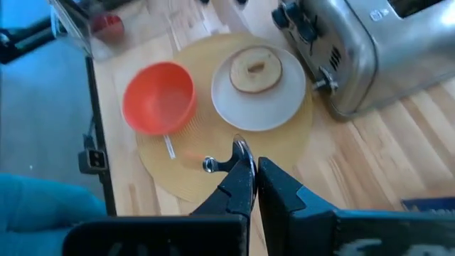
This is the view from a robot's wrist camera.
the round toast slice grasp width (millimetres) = 103
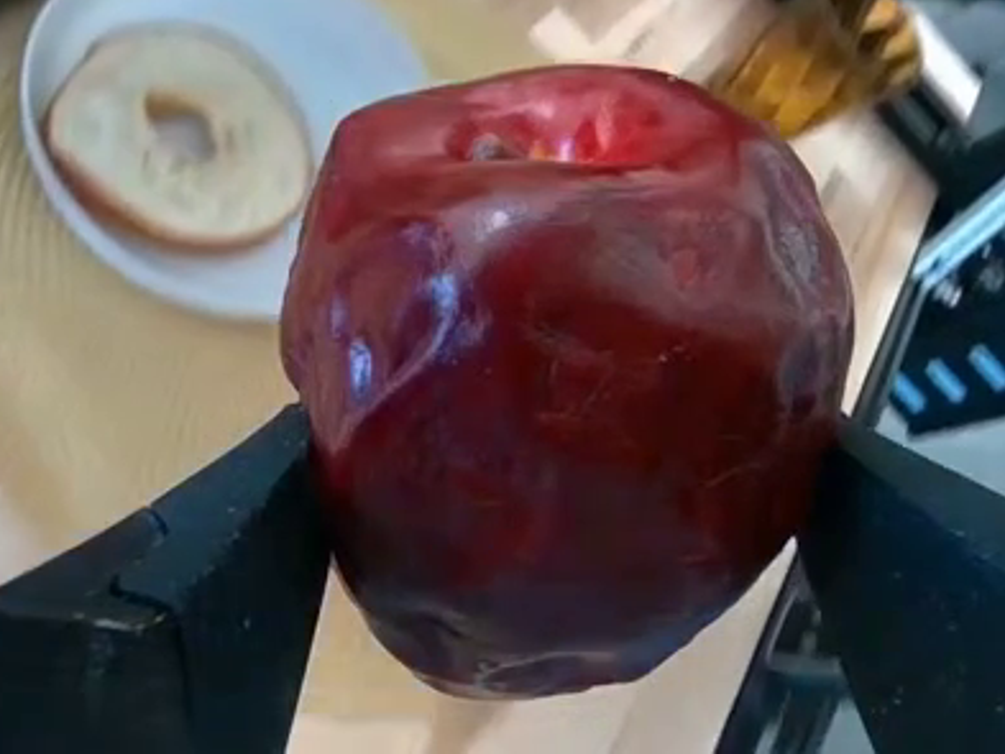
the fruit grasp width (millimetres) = 59
